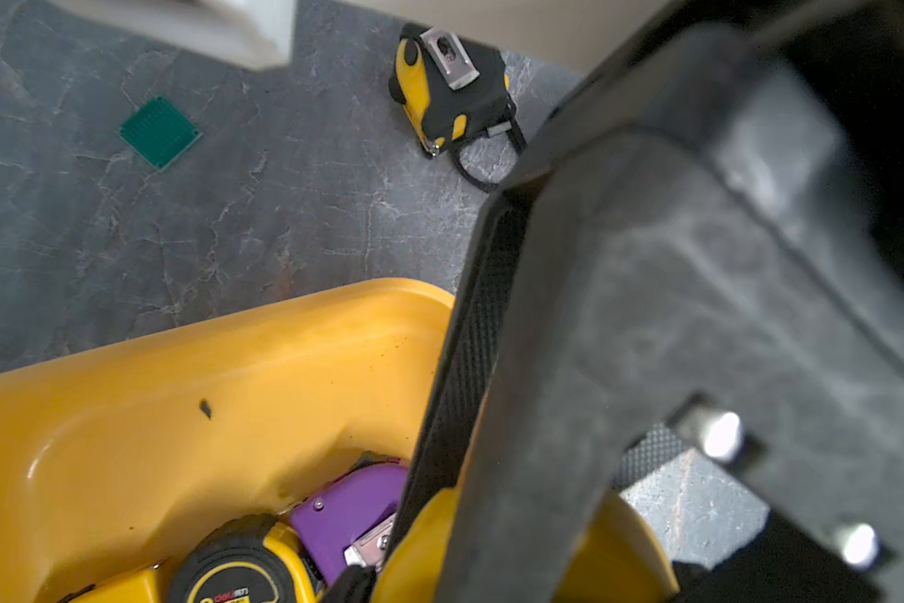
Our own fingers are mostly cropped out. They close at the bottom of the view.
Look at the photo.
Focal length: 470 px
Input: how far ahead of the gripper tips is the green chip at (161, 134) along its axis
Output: Approx. 21.0 centimeters.
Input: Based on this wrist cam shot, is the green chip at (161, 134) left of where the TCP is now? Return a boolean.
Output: true
